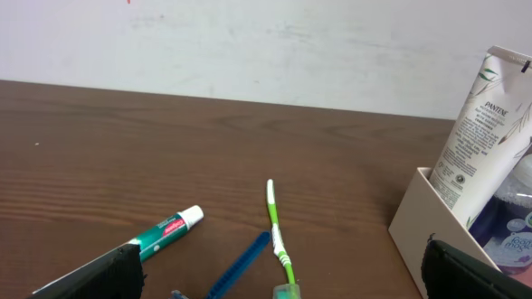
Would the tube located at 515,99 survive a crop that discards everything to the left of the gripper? Yes
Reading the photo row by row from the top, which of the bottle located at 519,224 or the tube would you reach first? The tube
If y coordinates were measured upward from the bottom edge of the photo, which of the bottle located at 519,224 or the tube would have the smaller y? The bottle
